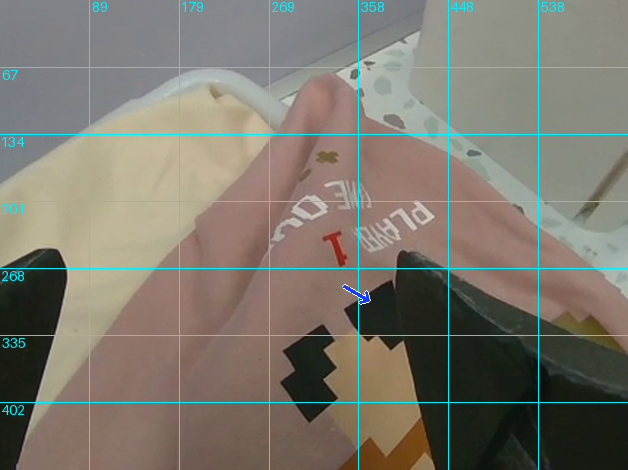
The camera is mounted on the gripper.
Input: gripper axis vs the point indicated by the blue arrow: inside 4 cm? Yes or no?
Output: no
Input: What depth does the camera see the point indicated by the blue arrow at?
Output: 21.2 cm
